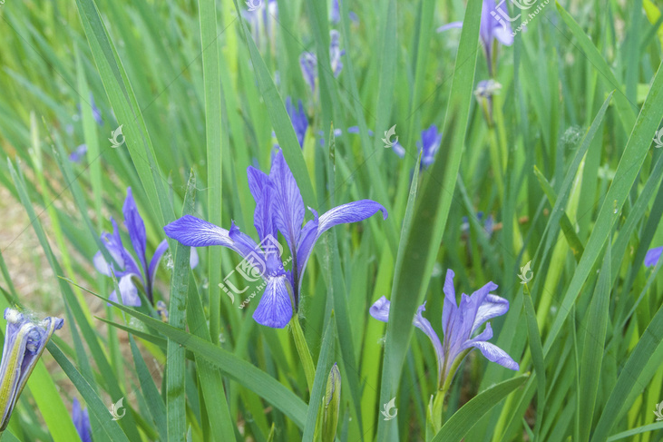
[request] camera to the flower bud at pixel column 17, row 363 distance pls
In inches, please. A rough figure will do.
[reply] 9 in
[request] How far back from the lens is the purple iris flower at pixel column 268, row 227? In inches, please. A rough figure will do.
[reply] 10 in
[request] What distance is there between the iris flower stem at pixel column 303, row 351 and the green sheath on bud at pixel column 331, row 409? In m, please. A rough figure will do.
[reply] 0.02 m
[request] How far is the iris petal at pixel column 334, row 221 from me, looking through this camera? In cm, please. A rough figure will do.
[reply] 24 cm
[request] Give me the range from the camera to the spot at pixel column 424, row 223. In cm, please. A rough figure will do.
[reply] 17 cm
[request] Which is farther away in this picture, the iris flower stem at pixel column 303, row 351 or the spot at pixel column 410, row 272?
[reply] The iris flower stem at pixel column 303, row 351
